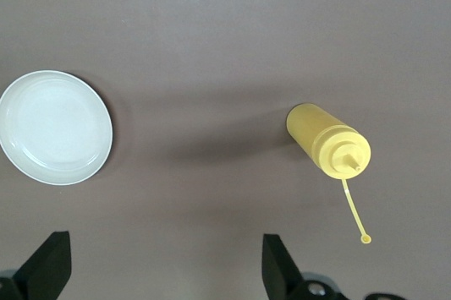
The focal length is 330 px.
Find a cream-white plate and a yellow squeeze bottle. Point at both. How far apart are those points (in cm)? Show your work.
Cream-white plate: at (52, 119), depth ≈ 55.9 cm
Yellow squeeze bottle: at (336, 147), depth ≈ 38.2 cm
Difference in the image plane ≈ 41.0 cm
Depth difference = 55.9 - 38.2 = 17.7 cm
Straight-line distance = √(difference in the image plane² + depth difference²) = √(41.0² + 17.7²) = 44.7 cm
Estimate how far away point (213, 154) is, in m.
0.57
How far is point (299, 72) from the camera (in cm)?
52.6
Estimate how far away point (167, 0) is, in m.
0.51
